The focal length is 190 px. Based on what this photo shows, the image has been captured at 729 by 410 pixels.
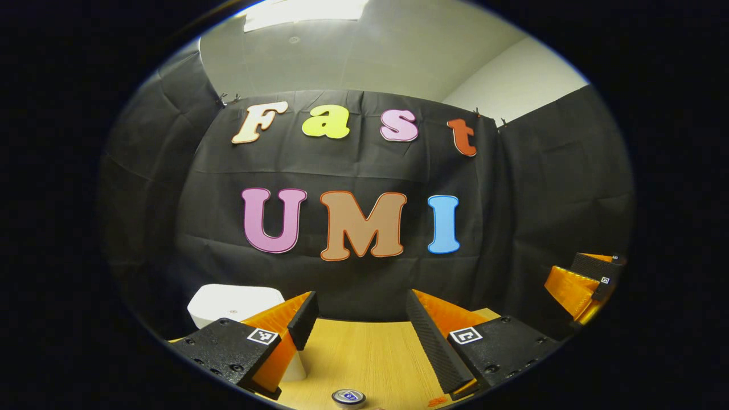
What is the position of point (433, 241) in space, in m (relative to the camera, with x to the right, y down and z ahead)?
(0.278, 0.156, 0.671)

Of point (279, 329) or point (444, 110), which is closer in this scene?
point (279, 329)

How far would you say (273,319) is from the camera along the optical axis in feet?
0.256

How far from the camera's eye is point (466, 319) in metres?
0.078

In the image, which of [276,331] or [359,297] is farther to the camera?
[359,297]

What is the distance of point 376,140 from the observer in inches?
28.76

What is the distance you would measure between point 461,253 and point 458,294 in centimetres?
22.0

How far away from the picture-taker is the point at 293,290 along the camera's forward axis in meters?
0.625

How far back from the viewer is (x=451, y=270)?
64.9cm

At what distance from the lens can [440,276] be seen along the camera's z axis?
0.657m

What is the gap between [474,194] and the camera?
0.664m

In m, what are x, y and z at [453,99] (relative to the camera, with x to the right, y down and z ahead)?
(0.905, -1.234, 1.347)

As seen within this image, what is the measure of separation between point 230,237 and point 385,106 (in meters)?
1.000

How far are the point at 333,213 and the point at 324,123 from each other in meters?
0.474

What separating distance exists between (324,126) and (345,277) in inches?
29.02

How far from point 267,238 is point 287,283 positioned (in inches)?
8.77

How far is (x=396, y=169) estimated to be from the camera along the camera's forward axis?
2.294 feet

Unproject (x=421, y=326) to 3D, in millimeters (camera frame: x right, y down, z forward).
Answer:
(37, 88, 88)

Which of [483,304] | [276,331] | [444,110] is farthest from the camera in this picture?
[444,110]

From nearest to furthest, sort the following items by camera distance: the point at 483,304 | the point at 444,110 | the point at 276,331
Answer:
the point at 276,331, the point at 483,304, the point at 444,110

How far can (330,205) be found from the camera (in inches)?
25.76

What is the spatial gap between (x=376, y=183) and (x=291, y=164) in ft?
1.192
